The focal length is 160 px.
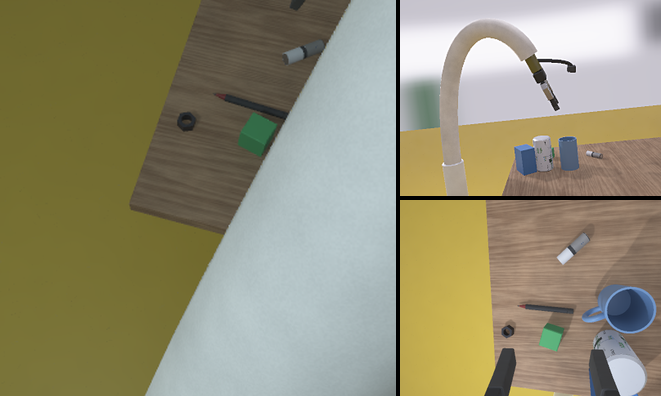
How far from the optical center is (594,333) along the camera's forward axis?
330mm

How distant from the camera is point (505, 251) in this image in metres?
0.38

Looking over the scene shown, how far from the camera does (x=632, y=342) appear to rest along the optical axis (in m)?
0.31

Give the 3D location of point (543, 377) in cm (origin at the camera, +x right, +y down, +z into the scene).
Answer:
(3.4, 19.4, 38.0)

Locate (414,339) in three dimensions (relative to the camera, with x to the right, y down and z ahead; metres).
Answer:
(-0.909, 0.337, 1.387)

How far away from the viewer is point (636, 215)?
0.28m

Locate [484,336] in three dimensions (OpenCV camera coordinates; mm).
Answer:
(-315, 278, 1179)

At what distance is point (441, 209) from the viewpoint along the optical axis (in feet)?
3.83

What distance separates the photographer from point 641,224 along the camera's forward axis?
0.28 meters

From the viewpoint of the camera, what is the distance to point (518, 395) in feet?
3.77

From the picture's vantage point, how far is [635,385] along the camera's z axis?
204 millimetres

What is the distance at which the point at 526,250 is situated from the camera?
359 millimetres
